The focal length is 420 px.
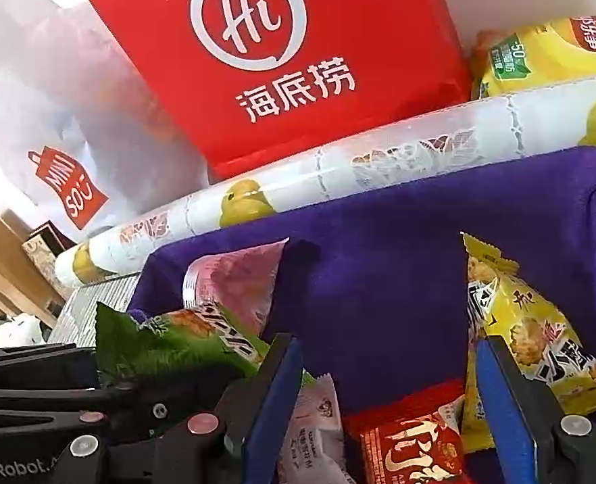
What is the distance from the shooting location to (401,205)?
0.241 m

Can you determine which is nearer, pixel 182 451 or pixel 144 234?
pixel 182 451

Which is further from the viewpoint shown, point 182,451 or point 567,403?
point 567,403

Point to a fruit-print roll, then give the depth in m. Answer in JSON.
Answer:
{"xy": [517, 123], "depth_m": 0.199}

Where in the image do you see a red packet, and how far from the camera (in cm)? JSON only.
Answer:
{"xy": [422, 474], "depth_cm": 13.6}

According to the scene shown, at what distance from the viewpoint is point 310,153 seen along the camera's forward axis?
0.271m

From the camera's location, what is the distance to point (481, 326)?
0.462ft

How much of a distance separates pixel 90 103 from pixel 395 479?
36.4 cm

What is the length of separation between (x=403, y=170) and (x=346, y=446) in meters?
0.156

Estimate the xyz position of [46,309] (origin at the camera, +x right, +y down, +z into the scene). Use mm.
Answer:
(-606, 156, 850)

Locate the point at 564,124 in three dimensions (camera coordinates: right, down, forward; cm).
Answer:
(14.1, -6.5, 18.5)

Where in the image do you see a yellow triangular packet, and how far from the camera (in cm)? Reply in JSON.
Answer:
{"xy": [530, 346], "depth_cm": 12.7}

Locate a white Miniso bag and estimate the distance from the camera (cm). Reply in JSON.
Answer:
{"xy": [44, 116], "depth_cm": 31.9}

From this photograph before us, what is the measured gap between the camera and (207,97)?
311mm

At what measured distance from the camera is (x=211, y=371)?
15.0 cm

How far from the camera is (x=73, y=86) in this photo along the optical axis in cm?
31.8

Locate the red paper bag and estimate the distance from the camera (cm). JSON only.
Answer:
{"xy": [274, 1], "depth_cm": 23.4}

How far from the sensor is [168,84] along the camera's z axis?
30.8 cm

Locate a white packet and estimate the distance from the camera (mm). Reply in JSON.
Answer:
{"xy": [314, 461], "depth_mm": 165}

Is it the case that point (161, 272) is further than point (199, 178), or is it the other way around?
point (199, 178)

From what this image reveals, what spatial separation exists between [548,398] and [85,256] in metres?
0.452

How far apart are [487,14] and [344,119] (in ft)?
0.549

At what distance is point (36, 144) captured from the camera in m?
0.347
